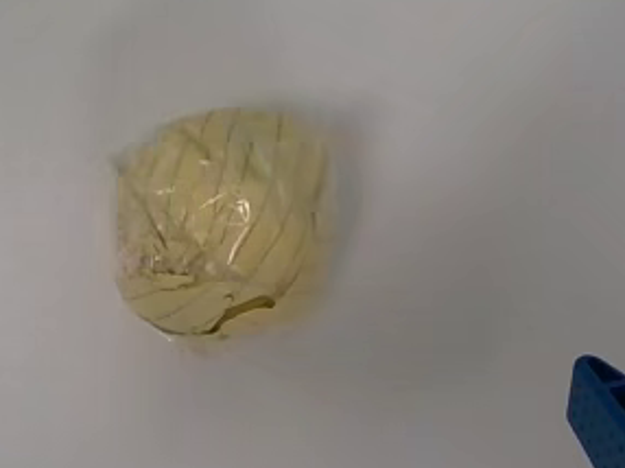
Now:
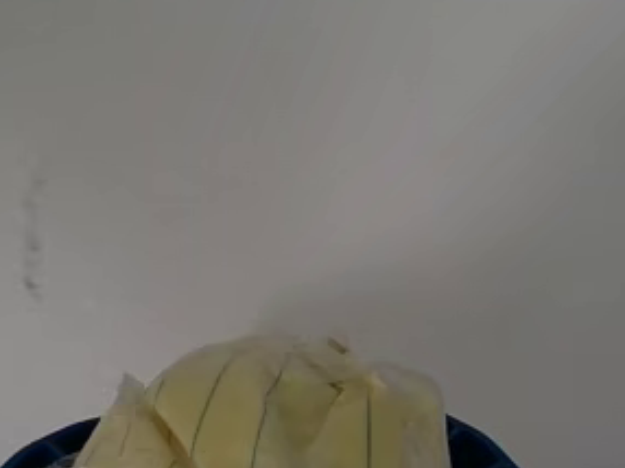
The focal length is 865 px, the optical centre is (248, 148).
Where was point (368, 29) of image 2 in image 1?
out of view
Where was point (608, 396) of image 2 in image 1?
[334, 150]
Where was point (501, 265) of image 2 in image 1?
[268, 66]
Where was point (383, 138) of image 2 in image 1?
out of view
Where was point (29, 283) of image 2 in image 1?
out of view
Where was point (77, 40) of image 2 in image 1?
out of view
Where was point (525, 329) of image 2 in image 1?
[282, 107]
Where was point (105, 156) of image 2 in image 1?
out of view
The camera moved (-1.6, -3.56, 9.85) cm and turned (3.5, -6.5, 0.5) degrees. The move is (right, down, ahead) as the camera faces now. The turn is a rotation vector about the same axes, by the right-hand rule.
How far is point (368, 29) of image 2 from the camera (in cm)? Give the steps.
In image 1: out of view, so can't triangulate
Depth ≈ 19.5 cm
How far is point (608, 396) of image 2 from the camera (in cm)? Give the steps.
In image 1: (334, 150)
Lens distortion: small
With the camera's turn undone = (334, 150) rotated by (-3.5, 6.5, -0.5) degrees = (435, 202)
Parallax in y = 202 − 396 = -194 px
Pixels from centre = 202 − 148 = 54 px
Depth = (focal length × move down − pixels from centre × move ahead) / parallax = (865 × (-3.56) − 54 × 9.85) / (-194) = (-3079.4 − 531.9) / (-194) = -3611.3 / (-194) = 18.6 cm
